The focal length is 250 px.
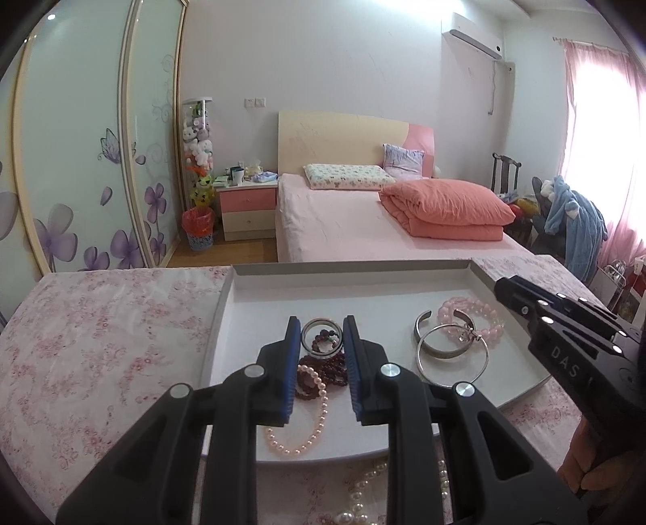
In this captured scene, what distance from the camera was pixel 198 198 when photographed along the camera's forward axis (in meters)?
1.79

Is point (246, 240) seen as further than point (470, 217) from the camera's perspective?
Yes

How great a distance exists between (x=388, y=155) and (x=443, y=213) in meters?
1.15

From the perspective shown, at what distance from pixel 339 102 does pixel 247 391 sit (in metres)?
2.24

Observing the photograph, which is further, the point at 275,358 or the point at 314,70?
the point at 314,70

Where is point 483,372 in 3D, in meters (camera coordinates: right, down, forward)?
(0.157, 0.106, 0.187)

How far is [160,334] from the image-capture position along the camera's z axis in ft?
0.69

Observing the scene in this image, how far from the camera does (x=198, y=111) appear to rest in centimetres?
146.0

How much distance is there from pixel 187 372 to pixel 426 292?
28.0 cm

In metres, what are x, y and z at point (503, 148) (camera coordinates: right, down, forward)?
(2.217, -1.402, 2.186)

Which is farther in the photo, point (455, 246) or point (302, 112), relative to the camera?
point (302, 112)

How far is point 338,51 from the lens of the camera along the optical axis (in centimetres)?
153.7

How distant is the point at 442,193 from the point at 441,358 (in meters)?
1.11

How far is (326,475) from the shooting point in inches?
4.70

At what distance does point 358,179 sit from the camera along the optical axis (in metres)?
1.68

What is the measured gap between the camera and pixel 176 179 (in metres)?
1.74

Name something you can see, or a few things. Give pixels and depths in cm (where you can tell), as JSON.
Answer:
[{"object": "silver ring bangle", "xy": [322, 340]}, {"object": "nightstand", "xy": [246, 210], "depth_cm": 179.3}, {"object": "bed", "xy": [363, 226], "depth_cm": 120.9}, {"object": "white pearl necklace", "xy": [363, 501]}, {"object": "pink bead bracelet", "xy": [470, 317]}, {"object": "pink pearl strand", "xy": [311, 424]}]

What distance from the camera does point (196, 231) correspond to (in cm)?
166.8
